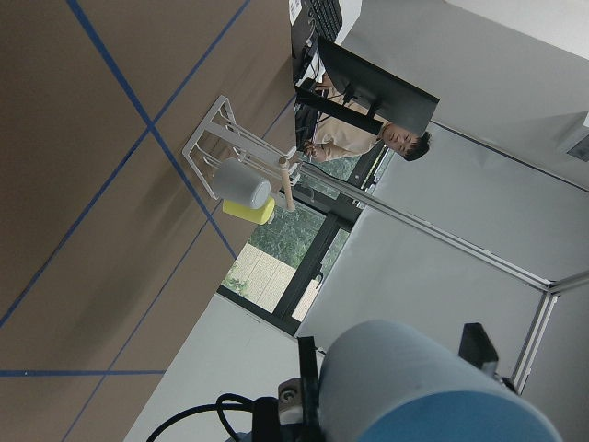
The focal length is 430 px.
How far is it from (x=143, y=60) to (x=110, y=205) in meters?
0.22

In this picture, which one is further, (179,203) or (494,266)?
(494,266)

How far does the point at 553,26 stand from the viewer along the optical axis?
2.04 meters

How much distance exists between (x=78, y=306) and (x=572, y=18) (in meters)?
2.43

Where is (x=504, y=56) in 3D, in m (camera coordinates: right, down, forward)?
(1.085, -0.863, 2.209)

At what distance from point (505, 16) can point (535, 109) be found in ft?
1.95

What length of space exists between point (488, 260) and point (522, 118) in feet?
5.19

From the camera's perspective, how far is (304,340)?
30.6 centimetres

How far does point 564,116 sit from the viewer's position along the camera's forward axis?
7.711 feet

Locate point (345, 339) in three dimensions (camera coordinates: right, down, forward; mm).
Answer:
(27, 61, 226)

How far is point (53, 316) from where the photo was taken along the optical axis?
63.4 cm

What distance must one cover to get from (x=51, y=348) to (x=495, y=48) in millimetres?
2350

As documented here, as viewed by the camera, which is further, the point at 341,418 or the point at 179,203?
the point at 179,203

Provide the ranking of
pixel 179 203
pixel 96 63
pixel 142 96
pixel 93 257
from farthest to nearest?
pixel 179 203 → pixel 93 257 → pixel 142 96 → pixel 96 63

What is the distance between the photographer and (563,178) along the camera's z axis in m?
2.79

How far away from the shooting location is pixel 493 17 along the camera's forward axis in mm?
2078

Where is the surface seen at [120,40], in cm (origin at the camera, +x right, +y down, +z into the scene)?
(-20.3, -21.2, 49.6)

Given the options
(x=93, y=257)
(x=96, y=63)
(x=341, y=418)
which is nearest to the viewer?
(x=341, y=418)

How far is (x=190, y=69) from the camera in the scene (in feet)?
2.14

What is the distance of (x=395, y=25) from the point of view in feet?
7.86

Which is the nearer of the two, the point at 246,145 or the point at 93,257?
the point at 93,257

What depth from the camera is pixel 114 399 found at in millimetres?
1002

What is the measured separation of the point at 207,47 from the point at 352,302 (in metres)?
2.19
